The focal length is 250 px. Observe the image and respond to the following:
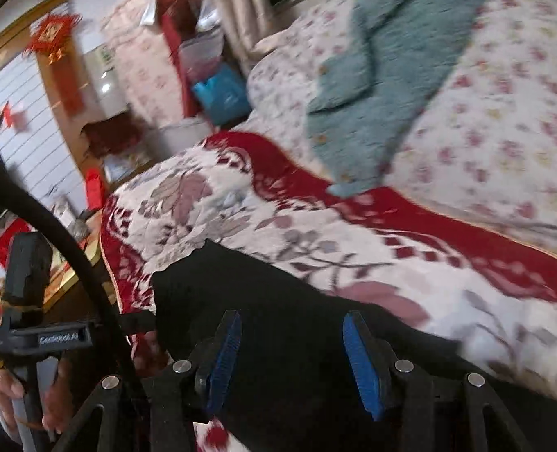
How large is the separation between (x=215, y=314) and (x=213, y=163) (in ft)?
1.491

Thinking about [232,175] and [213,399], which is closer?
[213,399]

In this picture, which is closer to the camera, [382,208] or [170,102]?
[382,208]

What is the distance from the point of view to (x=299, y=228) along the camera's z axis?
0.345 metres

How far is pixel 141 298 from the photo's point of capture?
1.144 feet

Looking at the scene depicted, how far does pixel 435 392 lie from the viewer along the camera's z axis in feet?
0.182

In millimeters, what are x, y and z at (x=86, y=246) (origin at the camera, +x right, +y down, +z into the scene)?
(-691, 51, 712)

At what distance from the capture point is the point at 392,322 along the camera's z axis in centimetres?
16.5

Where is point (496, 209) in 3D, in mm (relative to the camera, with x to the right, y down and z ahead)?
(313, -35, 263)

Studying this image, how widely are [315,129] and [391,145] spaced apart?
20.2cm

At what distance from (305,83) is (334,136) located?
24.3 centimetres

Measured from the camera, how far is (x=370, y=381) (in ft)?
0.226

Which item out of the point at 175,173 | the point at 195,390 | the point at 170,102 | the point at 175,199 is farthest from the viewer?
the point at 170,102

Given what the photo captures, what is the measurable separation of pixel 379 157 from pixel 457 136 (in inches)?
5.78

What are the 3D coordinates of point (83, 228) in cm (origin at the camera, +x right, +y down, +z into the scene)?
(-81.7, -1.4, 82.6)

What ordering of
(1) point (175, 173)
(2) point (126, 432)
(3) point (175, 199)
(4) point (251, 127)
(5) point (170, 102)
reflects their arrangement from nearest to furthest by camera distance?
1. (2) point (126, 432)
2. (3) point (175, 199)
3. (1) point (175, 173)
4. (4) point (251, 127)
5. (5) point (170, 102)

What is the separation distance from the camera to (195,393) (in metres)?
0.065

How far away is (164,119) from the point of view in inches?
53.31

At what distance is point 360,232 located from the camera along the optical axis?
331 mm

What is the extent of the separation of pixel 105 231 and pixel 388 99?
0.660 meters

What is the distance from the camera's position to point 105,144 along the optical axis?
1.119 metres

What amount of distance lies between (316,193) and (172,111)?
126.2cm

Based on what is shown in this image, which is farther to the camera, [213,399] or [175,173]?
[175,173]
